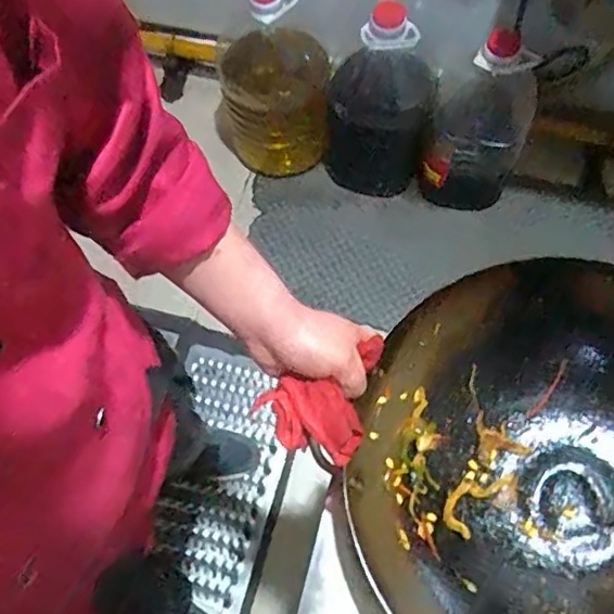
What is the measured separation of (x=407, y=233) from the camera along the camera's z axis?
5.074 feet

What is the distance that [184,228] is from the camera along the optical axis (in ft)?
1.560

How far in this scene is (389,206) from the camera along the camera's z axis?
1557 millimetres

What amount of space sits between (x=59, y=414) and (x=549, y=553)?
1.533ft

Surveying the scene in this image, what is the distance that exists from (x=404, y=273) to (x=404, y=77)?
1.545ft

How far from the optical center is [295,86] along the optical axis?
5.062ft

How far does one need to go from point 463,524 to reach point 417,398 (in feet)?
0.410

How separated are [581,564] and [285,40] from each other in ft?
4.353

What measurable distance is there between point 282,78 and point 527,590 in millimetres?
1324

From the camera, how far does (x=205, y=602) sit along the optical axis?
1.274 metres

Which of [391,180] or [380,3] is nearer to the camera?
[380,3]

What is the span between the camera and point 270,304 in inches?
20.42

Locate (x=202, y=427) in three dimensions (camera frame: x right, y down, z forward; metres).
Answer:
(-0.240, 0.277, 1.428)

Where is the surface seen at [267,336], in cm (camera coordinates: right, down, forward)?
(-3.3, 2.5, 52.4)

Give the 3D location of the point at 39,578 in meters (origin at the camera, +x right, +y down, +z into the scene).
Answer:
(-0.150, 0.153, 0.354)

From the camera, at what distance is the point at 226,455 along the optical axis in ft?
4.614

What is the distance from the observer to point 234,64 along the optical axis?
5.335 ft

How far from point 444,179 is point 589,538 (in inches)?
41.00

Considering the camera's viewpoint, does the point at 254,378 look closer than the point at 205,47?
Yes

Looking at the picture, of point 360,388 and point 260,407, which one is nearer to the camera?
point 360,388

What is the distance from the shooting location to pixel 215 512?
1362 mm

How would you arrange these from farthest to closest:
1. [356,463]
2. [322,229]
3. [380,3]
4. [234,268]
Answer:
1. [322,229]
2. [380,3]
3. [356,463]
4. [234,268]

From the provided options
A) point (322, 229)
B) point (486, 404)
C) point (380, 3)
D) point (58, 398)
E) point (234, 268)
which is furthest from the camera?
point (322, 229)
